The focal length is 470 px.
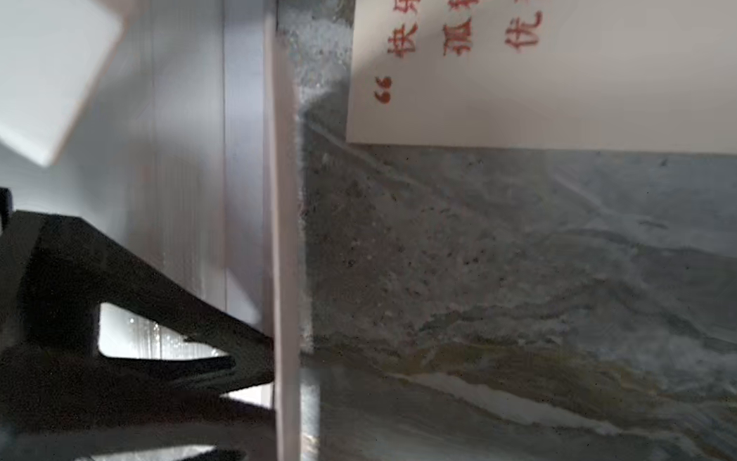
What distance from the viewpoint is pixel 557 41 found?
0.407 ft

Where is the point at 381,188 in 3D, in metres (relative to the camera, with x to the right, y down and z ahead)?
(0.003, -0.012, 0.146)

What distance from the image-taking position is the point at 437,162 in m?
0.138

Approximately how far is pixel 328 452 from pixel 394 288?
6.0cm

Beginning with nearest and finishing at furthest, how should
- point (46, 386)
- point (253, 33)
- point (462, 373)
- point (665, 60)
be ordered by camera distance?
point (46, 386), point (665, 60), point (462, 373), point (253, 33)

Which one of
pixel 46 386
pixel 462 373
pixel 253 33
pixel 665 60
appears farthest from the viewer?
pixel 253 33

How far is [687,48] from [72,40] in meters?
0.119

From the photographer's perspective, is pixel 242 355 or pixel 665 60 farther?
pixel 242 355

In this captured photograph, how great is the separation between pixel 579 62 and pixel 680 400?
0.075m

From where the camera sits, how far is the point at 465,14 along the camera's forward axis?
13.3cm

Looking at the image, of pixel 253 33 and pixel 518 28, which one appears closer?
pixel 518 28

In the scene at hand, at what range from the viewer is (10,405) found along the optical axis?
0.077 m

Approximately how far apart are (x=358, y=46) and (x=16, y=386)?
0.121 m

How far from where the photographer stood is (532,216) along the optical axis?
12.8 cm

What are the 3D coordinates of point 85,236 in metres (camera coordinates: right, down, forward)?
(-0.083, 0.001, 0.126)

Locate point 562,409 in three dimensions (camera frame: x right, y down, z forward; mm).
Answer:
(48, 43, 127)

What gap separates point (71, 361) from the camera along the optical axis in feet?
0.301

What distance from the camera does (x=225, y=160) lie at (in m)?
0.169

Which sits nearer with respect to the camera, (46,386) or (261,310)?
(46,386)

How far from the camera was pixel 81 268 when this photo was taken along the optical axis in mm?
120

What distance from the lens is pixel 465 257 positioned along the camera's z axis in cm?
13.6

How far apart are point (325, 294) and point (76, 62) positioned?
4.10 inches

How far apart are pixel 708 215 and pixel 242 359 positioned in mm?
127
